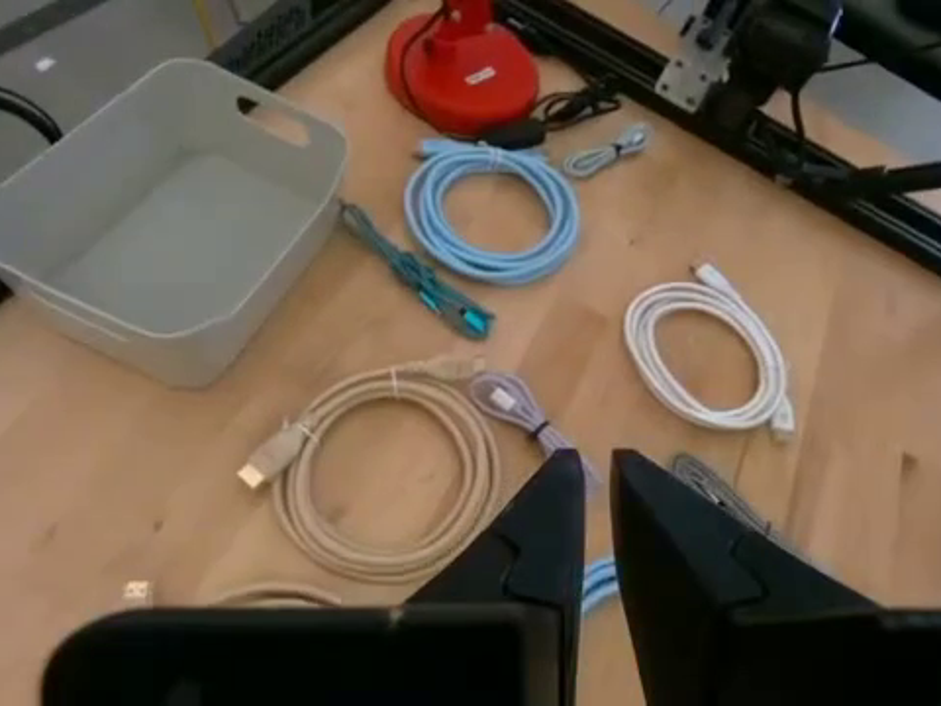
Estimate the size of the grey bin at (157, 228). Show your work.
Physical span ≈ 20.5 cm
Opposite edges: (64, 330), (257, 86)
Apparent span = √((257 − 64)² + (330 − 86)²) = 311 px
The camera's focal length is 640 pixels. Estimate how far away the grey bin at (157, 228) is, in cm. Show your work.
Depth = focal length × physical span ÷ apparent span = 640 × 20.5 ÷ 311 = 42.2 cm
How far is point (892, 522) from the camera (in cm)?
51.1
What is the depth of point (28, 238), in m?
0.373
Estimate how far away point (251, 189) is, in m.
0.488
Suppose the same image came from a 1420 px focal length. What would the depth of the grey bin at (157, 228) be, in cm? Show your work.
Depth = focal length × physical span ÷ apparent span = 1420 × 20.5 ÷ 311 = 93.6 cm
